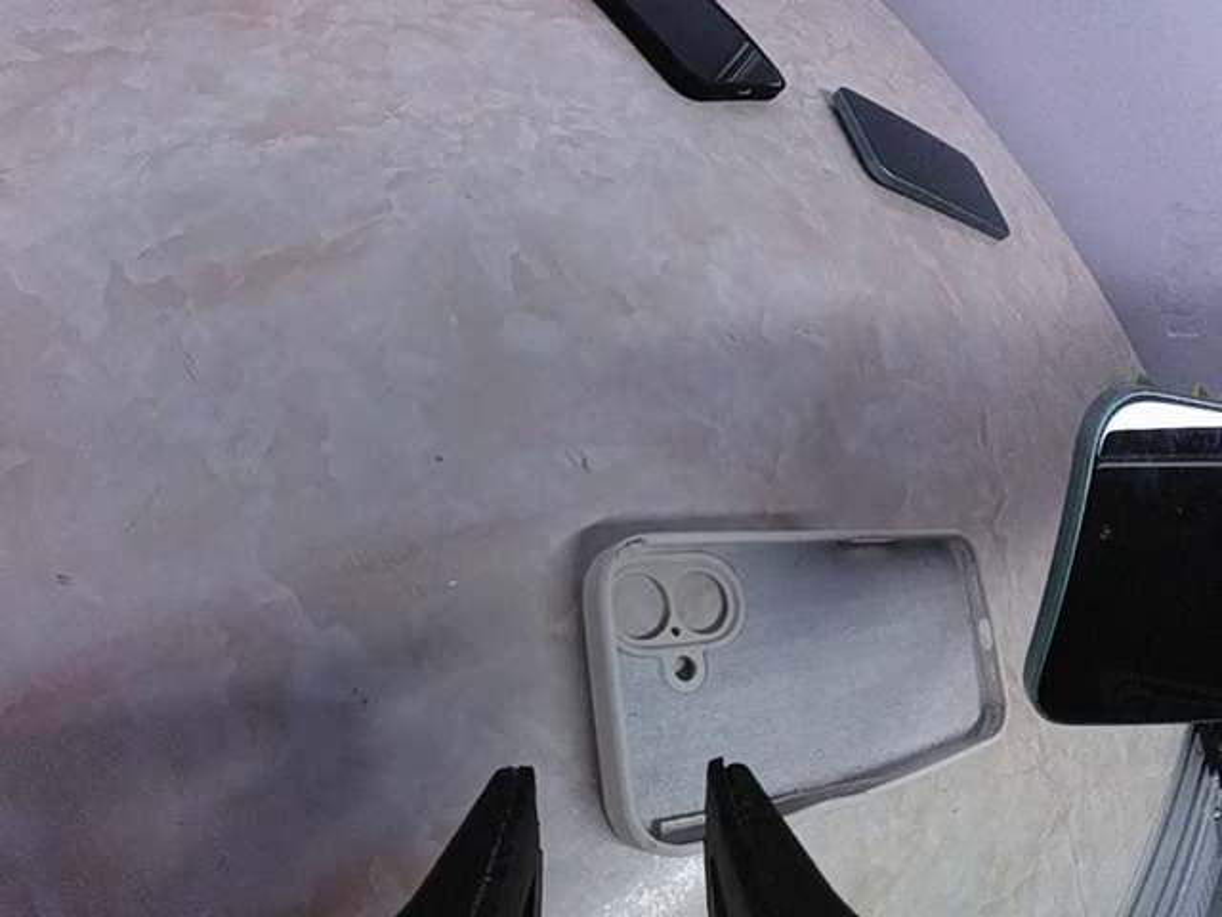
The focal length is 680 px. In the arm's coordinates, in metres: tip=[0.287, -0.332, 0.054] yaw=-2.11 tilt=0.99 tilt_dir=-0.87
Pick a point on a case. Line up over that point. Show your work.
Case: pixel (825, 660)
Spot straight below the gripper: (523, 785)
Error right in the picture: about 0.089 m
Error up in the picture: about 0.031 m
Picture right, in the arm's axes = (cos(yaw), sin(yaw)) = (cos(-2.11), sin(-2.11)) = (-0.513, -0.858)
Picture up, in the arm's axes = (-sin(yaw), cos(yaw)) = (0.858, -0.513)
Move = error right * picture right + error up * picture up = 0.089 * (-0.513, -0.858) + 0.031 * (0.858, -0.513) = (-0.019, -0.092) m
New position = tip + move = (0.287, -0.332) + (-0.019, -0.092) = (0.268, -0.424) m
Distance to move = sqrt((-0.019)^2 + (-0.092)^2) = 0.094 m
Lined up before moving (within 0.02 m)? 0.094 >= 0.02, so no
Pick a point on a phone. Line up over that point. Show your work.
Phone: pixel (913, 163)
Spot straight below the gripper: (523, 785)
Error right in the picture: about 0.206 m
Error up in the picture: about 0.296 m
Picture right, in the arm's axes = (cos(yaw), sin(yaw)) = (cos(-2.11), sin(-2.11)) = (-0.513, -0.858)
Picture up, in the arm's axes = (-sin(yaw), cos(yaw)) = (0.858, -0.513)
Move = error right * picture right + error up * picture up = 0.206 * (-0.513, -0.858) + 0.296 * (0.858, -0.513) = (0.148, -0.329) m
New position = tip + move = (0.287, -0.332) + (0.148, -0.329) = (0.435, -0.661) m
Distance to move = sqrt(0.148^2 + (-0.329)^2) = 0.361 m
Lined up before moving (within 0.02 m)? 0.361 >= 0.02, so no
